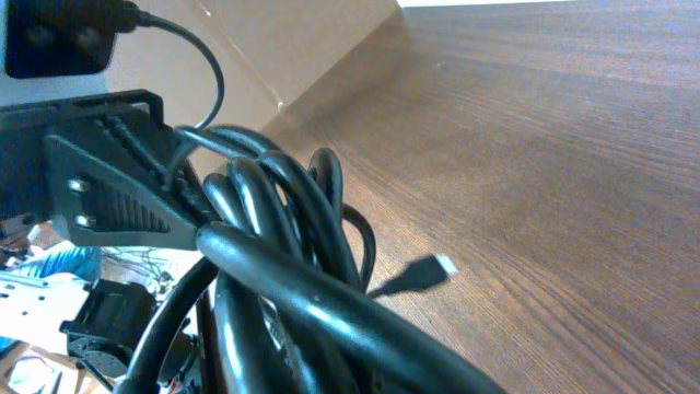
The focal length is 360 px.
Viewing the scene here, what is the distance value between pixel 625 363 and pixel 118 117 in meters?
0.350

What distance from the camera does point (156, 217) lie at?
6.86 inches

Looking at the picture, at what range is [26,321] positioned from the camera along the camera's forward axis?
349mm

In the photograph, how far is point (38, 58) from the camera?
0.150 m

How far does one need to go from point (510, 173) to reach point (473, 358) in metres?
0.207

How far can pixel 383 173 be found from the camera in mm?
531

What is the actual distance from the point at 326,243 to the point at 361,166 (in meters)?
0.492

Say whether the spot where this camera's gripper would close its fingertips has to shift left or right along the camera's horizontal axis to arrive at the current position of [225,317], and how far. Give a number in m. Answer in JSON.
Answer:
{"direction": "left", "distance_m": 0.024}

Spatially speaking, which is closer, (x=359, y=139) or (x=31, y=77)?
(x=31, y=77)

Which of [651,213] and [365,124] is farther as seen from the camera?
[365,124]

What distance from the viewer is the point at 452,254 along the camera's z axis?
0.375 m

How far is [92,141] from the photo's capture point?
0.534ft

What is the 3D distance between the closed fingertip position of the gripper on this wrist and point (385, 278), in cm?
31.7

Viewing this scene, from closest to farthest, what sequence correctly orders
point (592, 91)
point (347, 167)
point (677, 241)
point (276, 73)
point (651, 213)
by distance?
point (677, 241) → point (651, 213) → point (592, 91) → point (347, 167) → point (276, 73)

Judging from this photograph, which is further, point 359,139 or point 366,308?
point 359,139

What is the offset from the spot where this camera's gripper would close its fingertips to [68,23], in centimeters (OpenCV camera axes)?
(-11.6, -10.7, 5.2)

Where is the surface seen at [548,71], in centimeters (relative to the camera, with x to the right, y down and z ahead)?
(26.9, -16.7, 47.1)

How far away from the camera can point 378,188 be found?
513mm

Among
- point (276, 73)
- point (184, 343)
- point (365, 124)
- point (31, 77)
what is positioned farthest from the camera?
point (276, 73)

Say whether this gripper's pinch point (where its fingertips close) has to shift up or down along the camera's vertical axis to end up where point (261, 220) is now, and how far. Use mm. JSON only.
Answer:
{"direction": "up", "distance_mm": 29}

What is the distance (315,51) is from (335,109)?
0.237 meters

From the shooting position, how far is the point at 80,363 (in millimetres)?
370

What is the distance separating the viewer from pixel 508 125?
1.472ft

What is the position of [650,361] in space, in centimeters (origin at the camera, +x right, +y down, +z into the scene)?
(20.3, 11.0, 23.6)

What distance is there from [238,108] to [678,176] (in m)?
0.838

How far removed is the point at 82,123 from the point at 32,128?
1.9cm

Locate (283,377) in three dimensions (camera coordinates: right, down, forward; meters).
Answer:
(-0.011, 0.031, 0.060)
